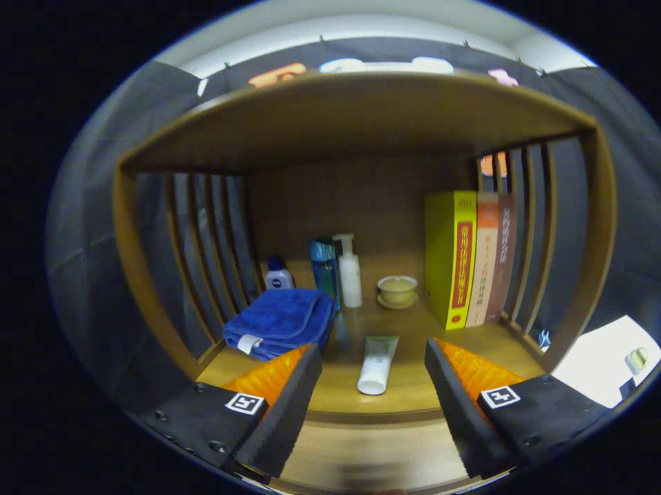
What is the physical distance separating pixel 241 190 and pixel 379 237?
364mm

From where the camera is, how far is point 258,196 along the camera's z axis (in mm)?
518

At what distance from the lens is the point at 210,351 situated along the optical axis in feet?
1.19

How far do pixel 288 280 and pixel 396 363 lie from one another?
0.33 m

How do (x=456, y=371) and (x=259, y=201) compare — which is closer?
(x=456, y=371)

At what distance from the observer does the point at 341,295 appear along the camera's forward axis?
54.2 cm

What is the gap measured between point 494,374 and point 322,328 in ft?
1.05

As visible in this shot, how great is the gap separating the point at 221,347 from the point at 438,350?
45.4cm

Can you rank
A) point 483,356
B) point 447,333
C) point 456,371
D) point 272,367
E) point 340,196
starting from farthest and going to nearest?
point 340,196, point 447,333, point 483,356, point 272,367, point 456,371

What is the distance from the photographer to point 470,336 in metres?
0.34

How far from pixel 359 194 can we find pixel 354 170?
2.43 inches

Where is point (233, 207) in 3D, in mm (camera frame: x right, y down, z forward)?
(-240, -111, 497)

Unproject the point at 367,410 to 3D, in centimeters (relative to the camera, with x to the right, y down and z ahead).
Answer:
(3.6, 26.4, 22.6)

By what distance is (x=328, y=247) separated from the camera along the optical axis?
0.47 m

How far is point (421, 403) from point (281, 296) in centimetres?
35.4

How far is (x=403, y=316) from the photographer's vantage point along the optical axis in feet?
1.52

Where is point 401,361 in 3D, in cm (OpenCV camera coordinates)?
(11.3, 22.8, 32.2)

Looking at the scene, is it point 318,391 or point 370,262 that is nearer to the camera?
point 318,391

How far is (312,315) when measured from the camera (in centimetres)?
38.7

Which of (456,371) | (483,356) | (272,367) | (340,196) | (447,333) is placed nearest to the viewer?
(456,371)

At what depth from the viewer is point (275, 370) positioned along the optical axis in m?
0.10

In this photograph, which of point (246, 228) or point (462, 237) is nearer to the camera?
point (462, 237)

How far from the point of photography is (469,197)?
0.29 metres
